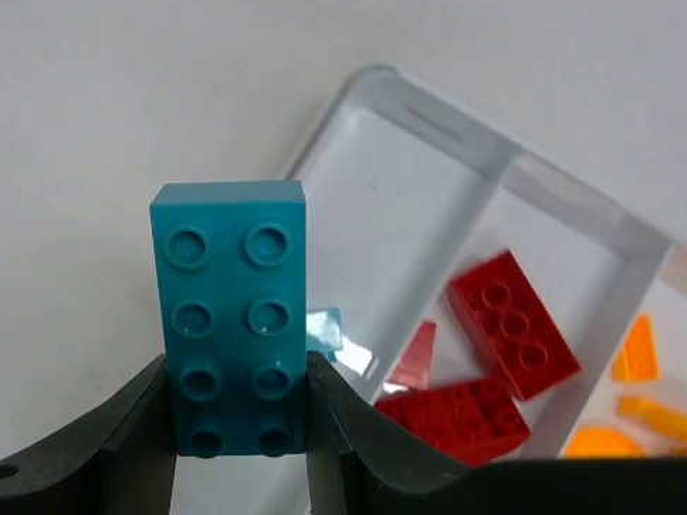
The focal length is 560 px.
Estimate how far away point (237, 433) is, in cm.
13.1
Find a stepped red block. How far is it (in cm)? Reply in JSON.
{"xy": [504, 317], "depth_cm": 25.4}
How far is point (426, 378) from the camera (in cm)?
25.8
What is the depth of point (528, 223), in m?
0.28
